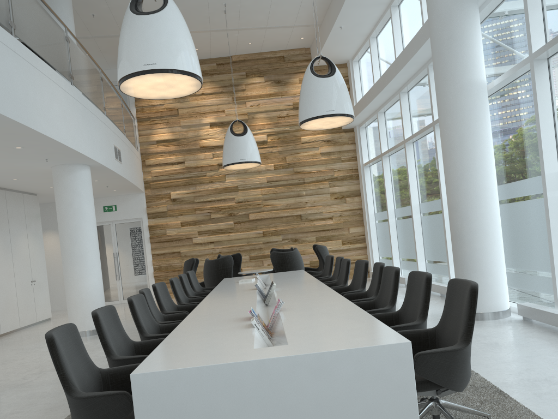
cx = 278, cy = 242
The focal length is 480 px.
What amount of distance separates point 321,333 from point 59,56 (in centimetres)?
674

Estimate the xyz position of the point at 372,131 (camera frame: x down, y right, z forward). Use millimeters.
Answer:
(-2990, 2517, 12939)

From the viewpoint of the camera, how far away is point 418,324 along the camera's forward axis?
3.62 metres

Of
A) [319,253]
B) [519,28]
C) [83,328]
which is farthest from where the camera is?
[319,253]

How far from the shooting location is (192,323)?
4.04 m

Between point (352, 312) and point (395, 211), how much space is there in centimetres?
867

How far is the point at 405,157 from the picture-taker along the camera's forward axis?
10938 mm

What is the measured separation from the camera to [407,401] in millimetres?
2590

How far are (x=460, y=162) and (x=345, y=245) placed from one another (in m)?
7.50

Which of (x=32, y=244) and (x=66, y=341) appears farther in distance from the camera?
(x=32, y=244)

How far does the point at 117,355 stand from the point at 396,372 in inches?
81.7

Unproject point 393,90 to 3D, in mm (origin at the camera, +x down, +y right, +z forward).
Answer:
(-3290, 2462, 10422)

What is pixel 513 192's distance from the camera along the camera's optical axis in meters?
6.72

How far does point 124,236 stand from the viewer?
45.8 feet

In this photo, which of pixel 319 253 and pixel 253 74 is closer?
pixel 319 253

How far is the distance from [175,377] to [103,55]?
1246cm

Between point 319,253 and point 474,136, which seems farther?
point 319,253

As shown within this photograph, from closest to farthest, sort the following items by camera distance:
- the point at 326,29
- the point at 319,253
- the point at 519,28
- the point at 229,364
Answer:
the point at 229,364
the point at 519,28
the point at 319,253
the point at 326,29

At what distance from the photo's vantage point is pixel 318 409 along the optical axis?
257 centimetres

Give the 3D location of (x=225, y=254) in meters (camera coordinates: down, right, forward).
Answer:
(0.33, -1.54, 13.84)

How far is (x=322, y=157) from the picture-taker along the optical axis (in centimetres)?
1382

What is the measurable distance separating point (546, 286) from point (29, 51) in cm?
736

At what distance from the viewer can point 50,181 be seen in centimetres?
1033
